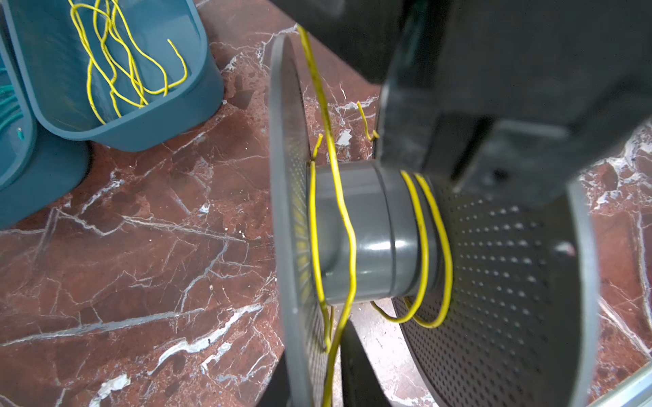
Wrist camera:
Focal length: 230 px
[INFO] camera range to the point at (163, 95) (millimetres): 270
[INFO] measured depth of the point at (252, 77) (millimetres): 277
[INFO] the point at (89, 103) z-depth (millimetres): 253
[INFO] distance camera to the point at (83, 194) (millimetres): 258
[INFO] shallower of the point at (56, 328) and the point at (145, 30): point at (56, 328)
